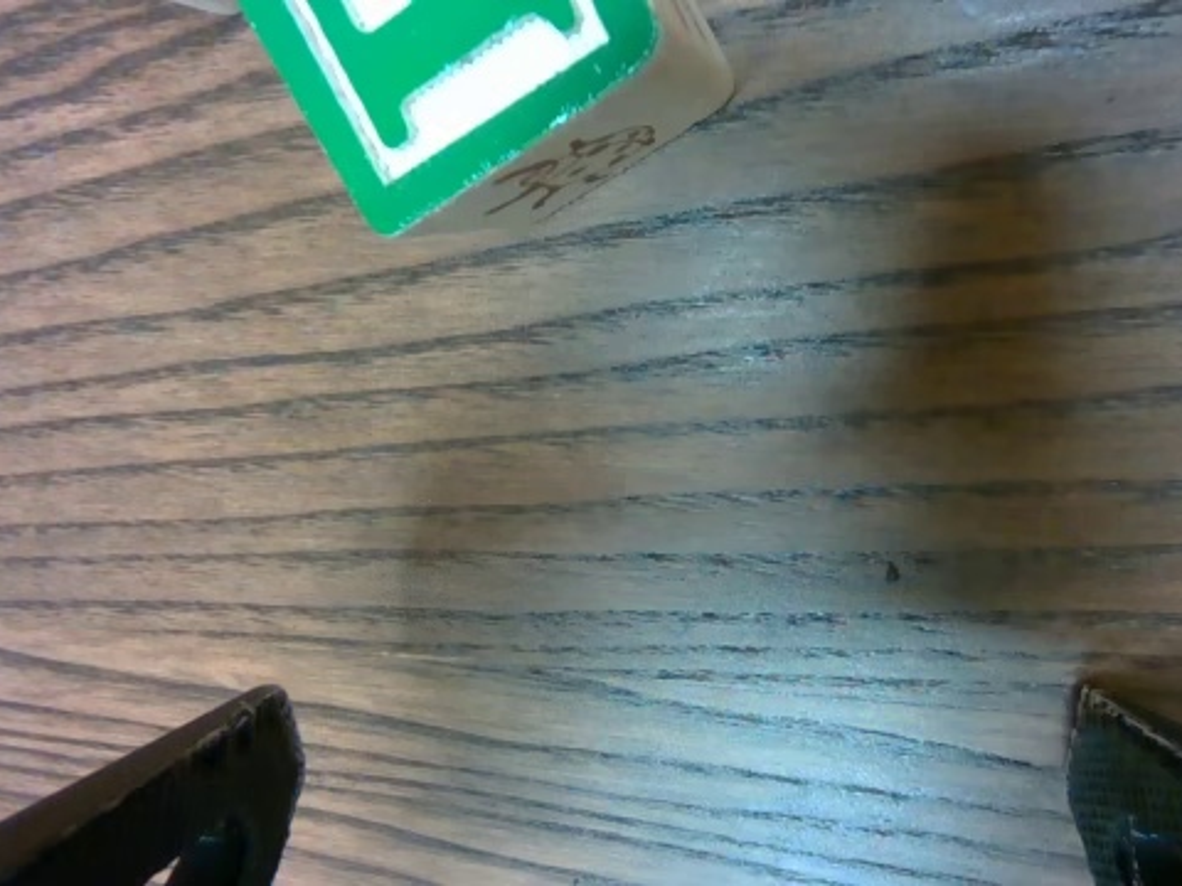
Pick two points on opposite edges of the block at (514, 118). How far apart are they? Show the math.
Physical size: about 3.8 cm
Endpoints: (309, 118), (700, 118)
Apparent size = 700 - 309 = 391 px
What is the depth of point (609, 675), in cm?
11.3
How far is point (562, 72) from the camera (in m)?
0.061
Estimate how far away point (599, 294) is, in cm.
9.8
